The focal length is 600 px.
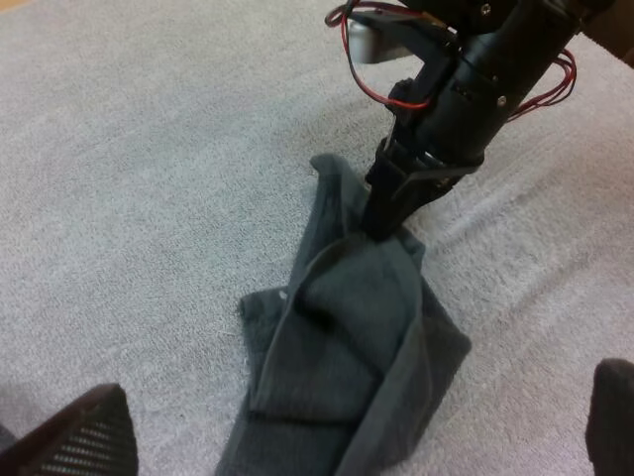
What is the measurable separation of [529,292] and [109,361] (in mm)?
307

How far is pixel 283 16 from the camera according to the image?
595 mm

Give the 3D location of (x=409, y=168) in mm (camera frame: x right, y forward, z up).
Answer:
(49, 371, 50)

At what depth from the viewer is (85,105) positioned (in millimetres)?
504

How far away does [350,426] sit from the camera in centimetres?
38.7

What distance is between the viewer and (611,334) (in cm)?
45.4

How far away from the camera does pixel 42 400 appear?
1.229 feet

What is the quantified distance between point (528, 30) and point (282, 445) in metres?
0.274

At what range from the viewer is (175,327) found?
411 mm

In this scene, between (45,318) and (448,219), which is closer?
(45,318)

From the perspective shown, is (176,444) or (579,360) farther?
(579,360)

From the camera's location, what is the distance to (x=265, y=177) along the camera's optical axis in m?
0.489

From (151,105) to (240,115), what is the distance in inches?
2.94

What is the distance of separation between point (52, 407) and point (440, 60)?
30.7 centimetres

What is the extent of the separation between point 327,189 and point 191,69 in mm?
178

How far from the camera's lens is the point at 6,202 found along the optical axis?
44.6 centimetres

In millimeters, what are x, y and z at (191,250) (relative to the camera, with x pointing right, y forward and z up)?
(-101, 444, -1)

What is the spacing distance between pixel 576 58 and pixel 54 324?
542 mm

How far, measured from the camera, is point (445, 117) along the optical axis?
0.346 m

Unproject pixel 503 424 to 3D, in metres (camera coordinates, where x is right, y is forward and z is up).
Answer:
(0.116, 0.405, -0.117)
